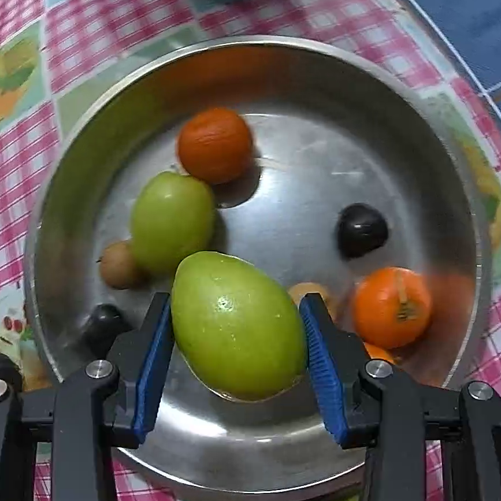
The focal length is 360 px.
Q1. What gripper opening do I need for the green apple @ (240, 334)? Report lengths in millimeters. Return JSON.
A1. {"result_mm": 37}

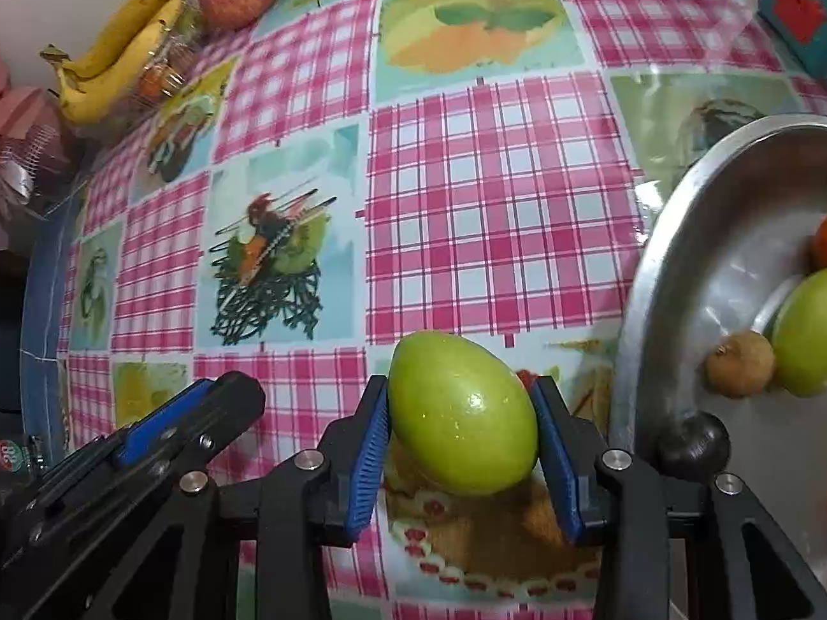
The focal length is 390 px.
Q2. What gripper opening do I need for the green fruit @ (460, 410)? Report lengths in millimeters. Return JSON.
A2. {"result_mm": 39}

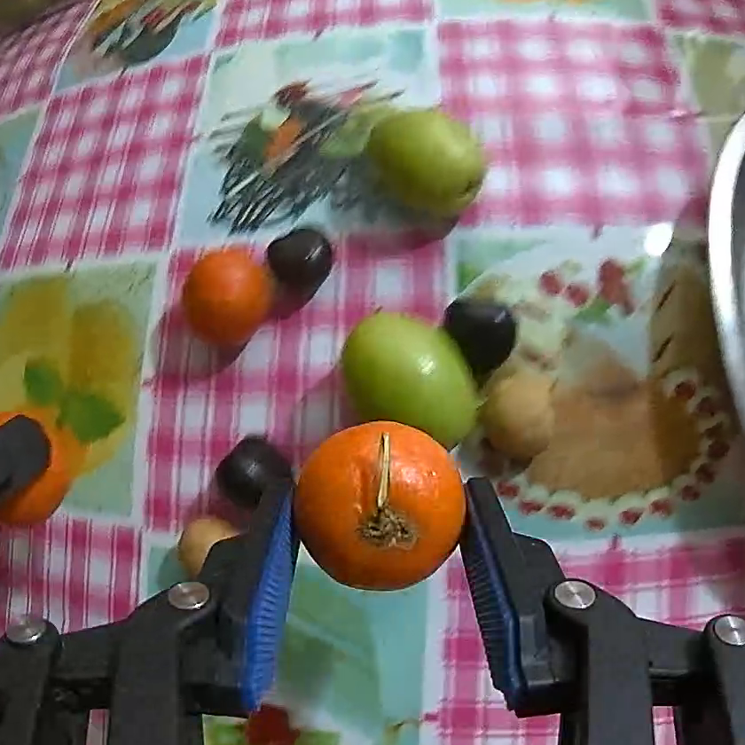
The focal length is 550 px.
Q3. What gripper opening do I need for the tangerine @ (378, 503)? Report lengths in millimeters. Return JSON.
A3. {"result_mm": 35}

